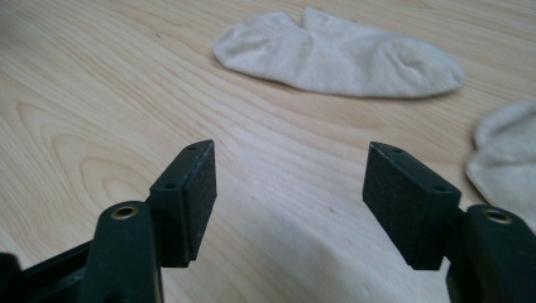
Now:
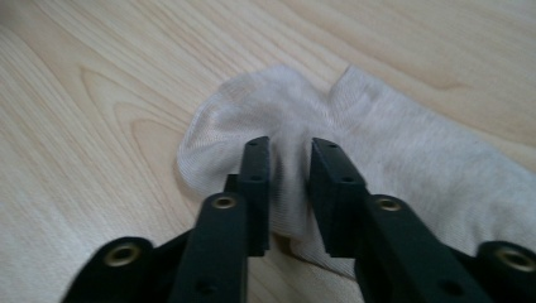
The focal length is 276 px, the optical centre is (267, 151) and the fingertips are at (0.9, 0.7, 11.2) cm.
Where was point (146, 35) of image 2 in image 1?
[74, 76]
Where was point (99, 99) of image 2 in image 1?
[29, 123]
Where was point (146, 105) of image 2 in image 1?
[66, 124]
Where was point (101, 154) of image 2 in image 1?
[25, 161]
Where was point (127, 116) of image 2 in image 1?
[50, 133]
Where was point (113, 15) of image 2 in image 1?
[50, 63]
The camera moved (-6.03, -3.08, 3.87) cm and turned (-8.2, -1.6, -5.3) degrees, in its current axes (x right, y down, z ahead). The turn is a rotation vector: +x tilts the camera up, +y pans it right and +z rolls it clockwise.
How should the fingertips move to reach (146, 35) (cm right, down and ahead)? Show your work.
Match in image 1: (74, 76)
Lens distortion: small
With the camera's turn undone = (74, 76) rotated by (8.2, 1.6, 5.3) degrees = (85, 15)
Shift in x = 85 - 146 = -61 px
Pixels from centre = 85 - 267 = -182 px
Depth = (focal length * move right - pixels from centre * move ahead) / shift = (276 * (-6.03) - (-182) * 3.87) / (-61) = (-1664.28 - (-704.34)) / (-61) = -959.94 / (-61) = 15.7 cm
Right of the camera = (x - centre x) * depth / focal length = (146 - 267) * 15.7 / 276 = -6.9 cm
Down from the camera = (y - centre y) * depth / focal length = (35 - 151) * 15.7 / 276 = -6.6 cm
From the fingertips = (right, down, depth) - fingertips = (-6.9, -6.6, 15.7) - (0.9, 0.7, 11.2) = (-7.8, -7.3, 4.5) cm
Between the fingers? no
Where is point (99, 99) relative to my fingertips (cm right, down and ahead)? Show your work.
Match in image 1: (29, 123)
Lens distortion: small
With the camera's turn undone = (29, 123) rotated by (8.2, 1.6, 5.3) degrees = (41, 61)
Shift in x = 41 - 99 = -58 px
Pixels from centre = 41 - 267 = -226 px
Depth = (focal length * move right - pixels from centre * move ahead) / shift = (276 * (-6.03) - (-226) * 3.87) / (-58) = (-1664.28 - (-874.62)) / (-58) = -789.66 / (-58) = 13.6 cm
Right of the camera = (x - centre x) * depth / focal length = (99 - 267) * 13.6 / 276 = -8.3 cm
Down from the camera = (y - centre y) * depth / focal length = (99 - 151) * 13.6 / 276 = -2.6 cm
From the fingertips = (right, down, depth) - fingertips = (-8.3, -2.6, 13.6) - (0.9, 0.7, 11.2) = (-9.2, -3.3, 2.4) cm
Between the fingers? no
